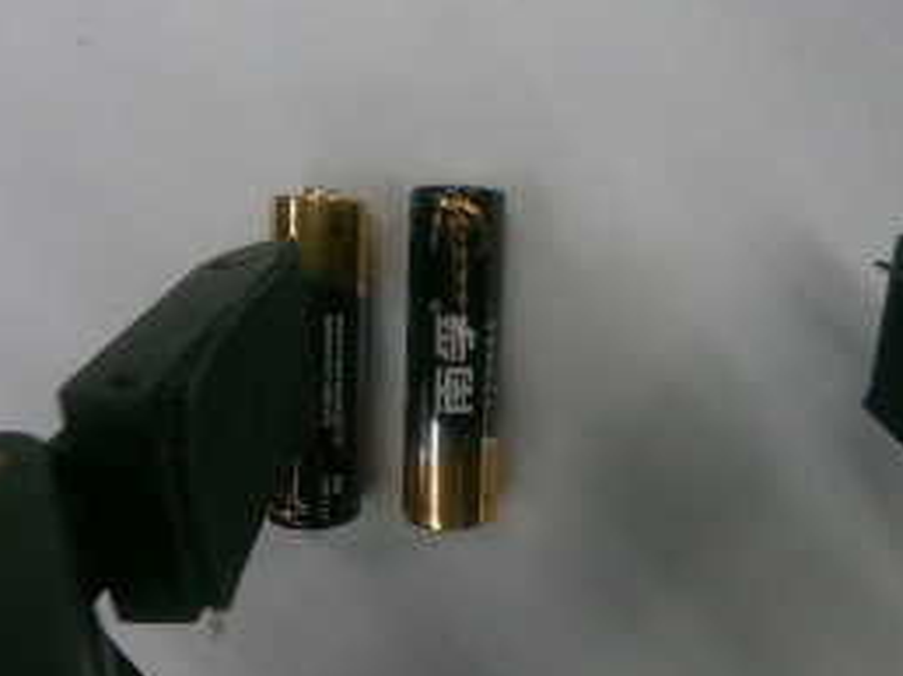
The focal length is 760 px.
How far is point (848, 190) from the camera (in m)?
0.112
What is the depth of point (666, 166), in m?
0.115
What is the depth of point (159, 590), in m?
0.067
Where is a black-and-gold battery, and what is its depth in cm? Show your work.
Location: (320, 218)
Edges: (318, 527), (322, 191)
Apparent size = √((322 - 318)² + (527 - 191)²) = 336 px
True size ≈ 4.9 cm
Depth = focal length · true size / apparent size = 760 · 4.9 / 336 = 11.1 cm
